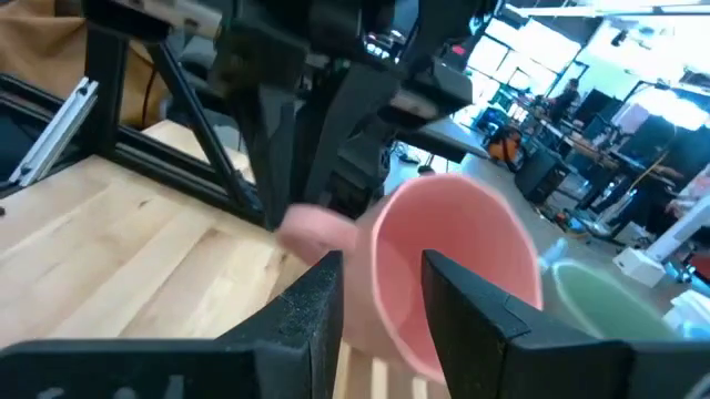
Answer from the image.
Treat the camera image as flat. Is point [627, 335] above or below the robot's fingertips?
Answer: below
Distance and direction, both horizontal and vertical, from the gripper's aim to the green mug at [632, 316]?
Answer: right: 0.157 meters, down: 0.085 meters
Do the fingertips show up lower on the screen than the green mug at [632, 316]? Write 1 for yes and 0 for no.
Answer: 0
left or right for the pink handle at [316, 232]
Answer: left
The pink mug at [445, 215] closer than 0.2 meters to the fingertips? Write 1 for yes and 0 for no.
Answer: 1
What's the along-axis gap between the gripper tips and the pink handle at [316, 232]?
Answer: approx. 0.044 meters
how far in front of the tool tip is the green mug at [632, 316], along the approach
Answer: approx. 0.082 meters
